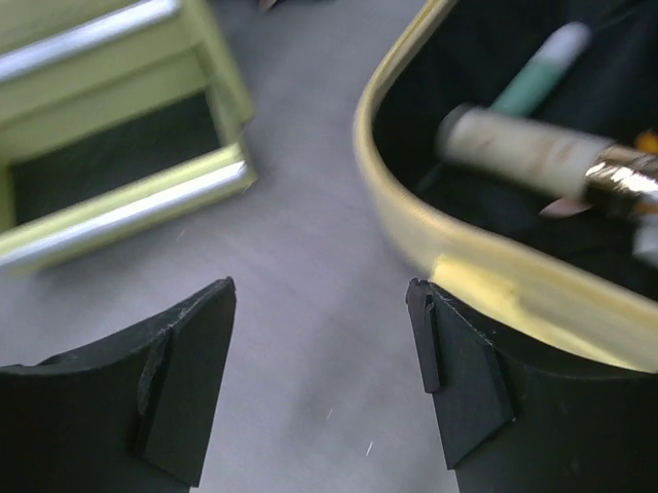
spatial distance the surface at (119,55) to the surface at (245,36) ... 20.4 centimeters
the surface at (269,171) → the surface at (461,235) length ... 23.4 centimeters
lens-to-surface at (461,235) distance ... 19.6 centimeters
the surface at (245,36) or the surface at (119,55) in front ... the surface at (119,55)
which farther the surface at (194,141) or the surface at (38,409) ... the surface at (194,141)
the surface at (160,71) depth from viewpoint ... 34.8 centimeters
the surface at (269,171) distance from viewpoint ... 38.5 centimeters
